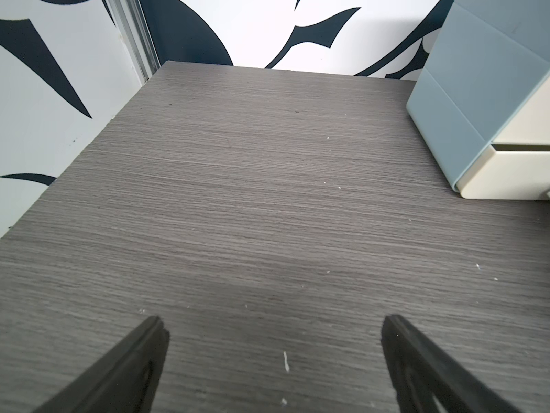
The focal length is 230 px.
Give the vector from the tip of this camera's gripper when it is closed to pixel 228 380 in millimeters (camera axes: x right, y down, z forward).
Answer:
(-24, 47, 39)

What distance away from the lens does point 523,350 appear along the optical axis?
0.493 ft

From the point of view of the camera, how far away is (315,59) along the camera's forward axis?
1.250ft

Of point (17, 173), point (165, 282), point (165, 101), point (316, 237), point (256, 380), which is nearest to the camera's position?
point (256, 380)

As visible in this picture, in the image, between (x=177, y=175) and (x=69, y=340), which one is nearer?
(x=69, y=340)

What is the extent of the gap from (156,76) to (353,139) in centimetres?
33.7

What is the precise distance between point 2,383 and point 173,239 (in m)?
0.118

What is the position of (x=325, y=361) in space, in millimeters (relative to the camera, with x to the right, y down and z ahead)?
(30, 88, 143)

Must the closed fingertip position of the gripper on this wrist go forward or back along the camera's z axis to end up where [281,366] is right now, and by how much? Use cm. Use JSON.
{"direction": "forward", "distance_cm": 4.4}

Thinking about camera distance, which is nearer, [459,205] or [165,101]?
[459,205]

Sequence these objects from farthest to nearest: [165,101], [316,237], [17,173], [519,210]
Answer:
[165,101] → [17,173] → [519,210] → [316,237]

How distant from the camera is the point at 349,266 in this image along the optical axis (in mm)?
180

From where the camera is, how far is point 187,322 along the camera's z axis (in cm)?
15.3

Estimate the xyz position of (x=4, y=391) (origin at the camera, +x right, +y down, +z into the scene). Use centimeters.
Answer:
(-15.4, 9.9, 12.9)

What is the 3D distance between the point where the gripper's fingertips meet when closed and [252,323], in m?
0.063

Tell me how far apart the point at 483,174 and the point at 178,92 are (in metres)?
0.379

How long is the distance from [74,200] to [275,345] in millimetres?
222

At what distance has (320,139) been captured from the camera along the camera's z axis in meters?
0.276

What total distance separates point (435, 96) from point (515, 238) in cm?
14.8

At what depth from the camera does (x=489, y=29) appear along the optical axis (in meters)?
0.184

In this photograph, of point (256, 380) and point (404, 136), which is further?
point (404, 136)

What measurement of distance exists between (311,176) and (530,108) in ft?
0.519

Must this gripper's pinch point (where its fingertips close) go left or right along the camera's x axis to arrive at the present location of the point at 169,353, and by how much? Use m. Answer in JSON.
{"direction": "left", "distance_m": 0.062}

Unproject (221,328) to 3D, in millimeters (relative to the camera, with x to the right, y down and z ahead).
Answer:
(-35, 74, 151)

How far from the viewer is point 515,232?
201mm

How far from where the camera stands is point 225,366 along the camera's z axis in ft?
0.459

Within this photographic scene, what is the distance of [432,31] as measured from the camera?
340mm
